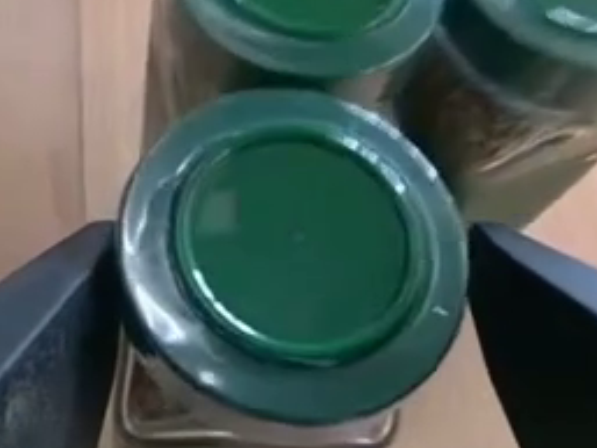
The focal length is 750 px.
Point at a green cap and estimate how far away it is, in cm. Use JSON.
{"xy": [572, 15], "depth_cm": 12.1}
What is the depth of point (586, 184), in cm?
23.2
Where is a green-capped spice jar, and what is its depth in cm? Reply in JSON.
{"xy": [293, 237], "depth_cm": 9.2}
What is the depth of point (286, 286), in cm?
8.9
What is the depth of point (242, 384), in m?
0.084
